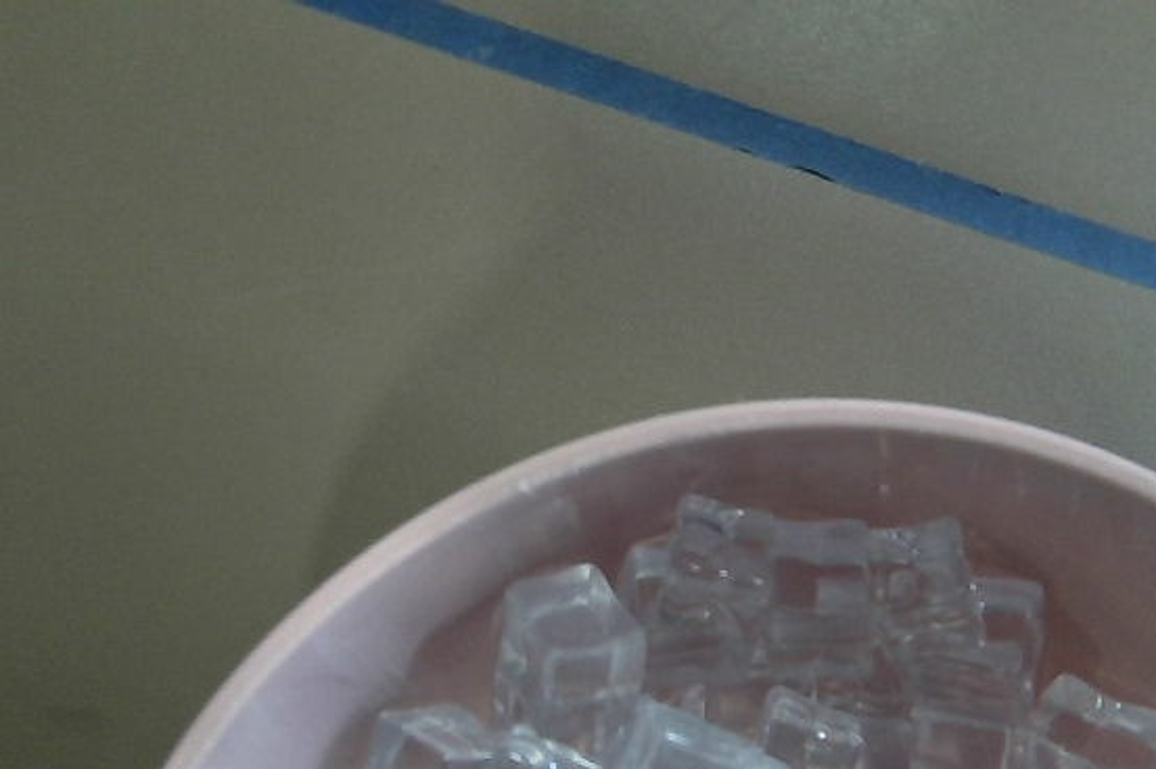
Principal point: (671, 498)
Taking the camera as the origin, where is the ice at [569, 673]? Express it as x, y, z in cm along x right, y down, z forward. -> (-1.9, 3.2, 17.8)
